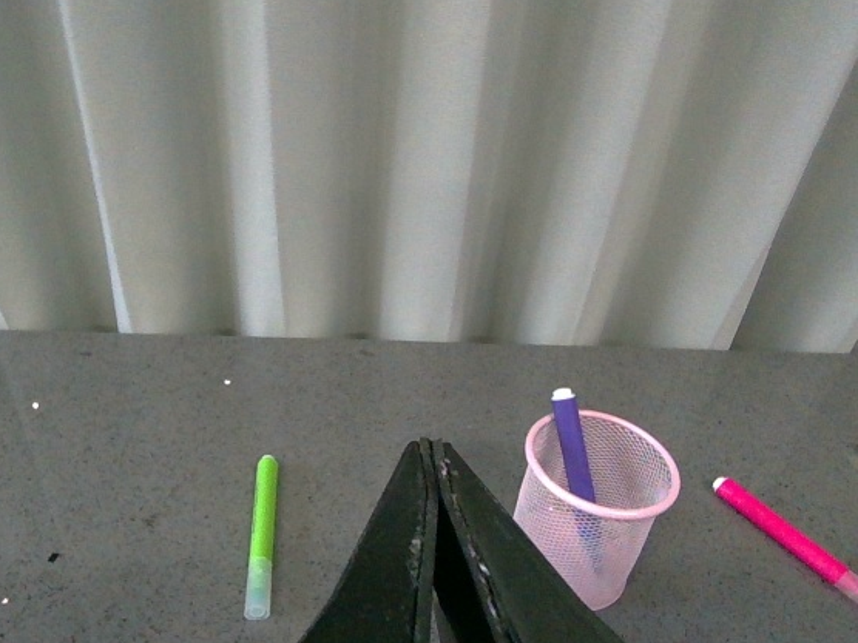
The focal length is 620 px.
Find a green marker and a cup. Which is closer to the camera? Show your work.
Green marker: pixel (266, 481), depth ≈ 45.9 cm
Cup: pixel (591, 542), depth ≈ 35.3 cm
Comparison: 35.3 < 45.9
Closer to the camera: cup
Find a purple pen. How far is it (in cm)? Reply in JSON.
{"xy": [565, 403], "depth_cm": 38.8}
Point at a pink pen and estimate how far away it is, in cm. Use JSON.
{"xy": [832, 569], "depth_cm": 41.3}
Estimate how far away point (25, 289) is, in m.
0.627
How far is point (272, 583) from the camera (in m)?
0.397
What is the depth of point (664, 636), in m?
0.378
